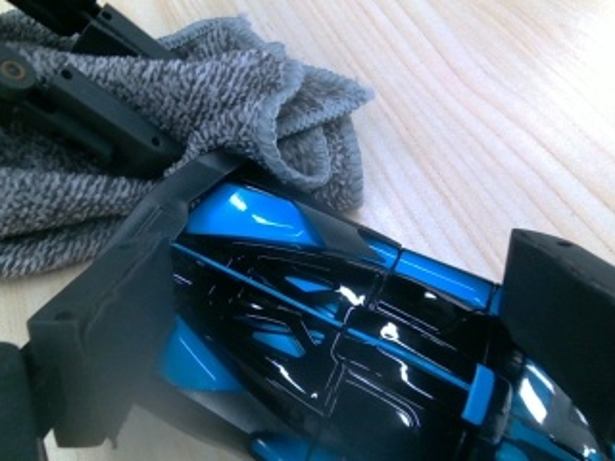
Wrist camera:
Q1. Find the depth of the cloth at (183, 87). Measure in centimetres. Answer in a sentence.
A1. Looking through the camera, the cloth at (183, 87) is about 11.4 centimetres away.

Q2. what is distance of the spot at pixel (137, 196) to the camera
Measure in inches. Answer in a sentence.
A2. The spot at pixel (137, 196) is at a depth of 5.0 inches.

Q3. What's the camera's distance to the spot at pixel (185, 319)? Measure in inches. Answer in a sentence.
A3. From the viewpoint of this photo, the spot at pixel (185, 319) is 3.9 inches away.

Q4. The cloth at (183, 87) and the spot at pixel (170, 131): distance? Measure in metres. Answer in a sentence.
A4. The direct distance between the cloth at (183, 87) and the spot at pixel (170, 131) works out to 0.014 metres.

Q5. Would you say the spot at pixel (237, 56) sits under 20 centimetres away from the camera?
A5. Yes.

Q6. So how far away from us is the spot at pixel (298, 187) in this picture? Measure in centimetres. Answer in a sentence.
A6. The z-distance from the camera to the spot at pixel (298, 187) is 11.6 centimetres.

